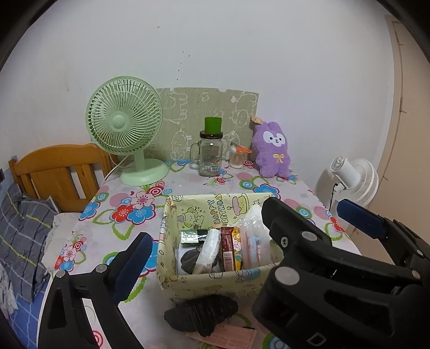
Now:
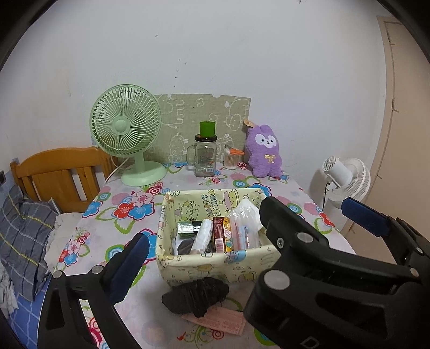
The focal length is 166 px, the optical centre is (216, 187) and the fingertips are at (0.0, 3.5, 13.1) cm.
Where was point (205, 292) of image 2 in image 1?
[212, 312]
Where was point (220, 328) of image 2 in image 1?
[227, 346]
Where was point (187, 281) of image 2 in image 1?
[192, 298]
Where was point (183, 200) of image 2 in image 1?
[187, 206]
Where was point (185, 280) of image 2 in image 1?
[189, 297]
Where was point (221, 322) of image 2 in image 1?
[228, 340]
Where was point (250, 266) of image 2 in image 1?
[261, 283]
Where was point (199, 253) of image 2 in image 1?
[206, 269]
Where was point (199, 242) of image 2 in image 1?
[205, 255]
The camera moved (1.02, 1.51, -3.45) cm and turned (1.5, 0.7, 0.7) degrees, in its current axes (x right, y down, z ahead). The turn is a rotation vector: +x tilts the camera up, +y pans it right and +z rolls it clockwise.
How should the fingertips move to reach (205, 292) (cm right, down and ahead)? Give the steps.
In image 1: (212, 312)
Lens distortion: too large to triangulate
Depth by eye ≈ 19.2 cm
Right of the camera ≈ -1.5 cm
Down from the camera ≈ 14.3 cm
Offset = (right, down, depth) - fingertips = (-1.5, 14.3, 19.2) - (0.0, 3.5, 13.1) = (-1.5, 10.8, 6.1) cm
Is that point where the fingertips would close? no
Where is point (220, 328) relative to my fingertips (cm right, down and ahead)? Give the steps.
In image 1: (227, 346)
Lens distortion: too large to triangulate
Depth by eye ≈ 17.3 cm
Right of the camera ≈ 0.6 cm
Down from the camera ≈ 20.2 cm
Offset = (right, down, depth) - fingertips = (0.6, 20.2, 17.3) - (0.0, 3.5, 13.1) = (0.6, 16.7, 4.2) cm
Is that point where the fingertips would close? no
